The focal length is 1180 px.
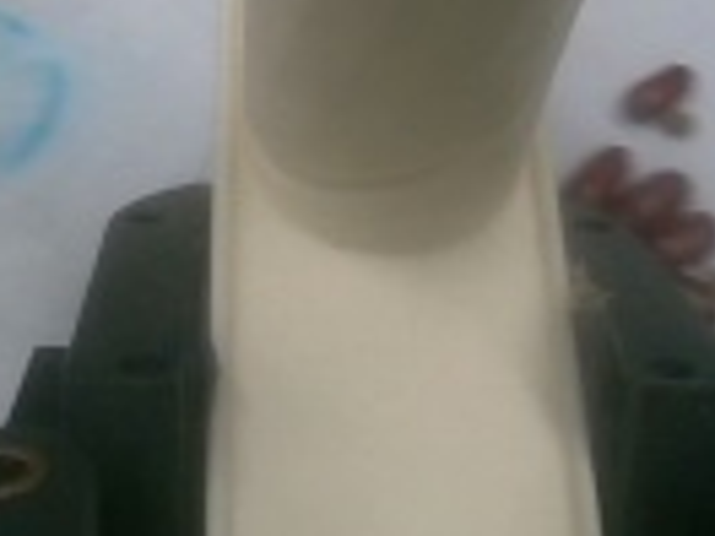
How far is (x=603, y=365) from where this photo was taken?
0.286 feet

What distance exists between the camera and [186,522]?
80mm

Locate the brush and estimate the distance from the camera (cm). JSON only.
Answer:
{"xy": [419, 419], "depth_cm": 8.7}

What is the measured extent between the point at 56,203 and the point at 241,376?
0.117 meters

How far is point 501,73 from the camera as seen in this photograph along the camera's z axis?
0.294 ft

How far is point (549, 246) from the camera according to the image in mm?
97

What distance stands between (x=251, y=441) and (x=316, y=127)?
1.01 inches

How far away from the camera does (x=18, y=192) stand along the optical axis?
7.74 inches

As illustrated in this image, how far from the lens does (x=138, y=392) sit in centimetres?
7.9

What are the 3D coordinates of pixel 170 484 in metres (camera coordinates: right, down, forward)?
(-0.013, 0.015, 0.079)

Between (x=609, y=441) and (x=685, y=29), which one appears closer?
(x=609, y=441)

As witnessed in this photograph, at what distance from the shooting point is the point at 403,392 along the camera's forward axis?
8.8 centimetres

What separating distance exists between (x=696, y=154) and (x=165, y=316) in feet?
0.459

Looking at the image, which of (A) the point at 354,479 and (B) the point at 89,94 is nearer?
(A) the point at 354,479

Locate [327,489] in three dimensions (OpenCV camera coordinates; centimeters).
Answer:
(-0.2, 1.6, 8.3)

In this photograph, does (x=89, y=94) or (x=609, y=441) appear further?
(x=89, y=94)

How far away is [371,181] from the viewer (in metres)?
0.097
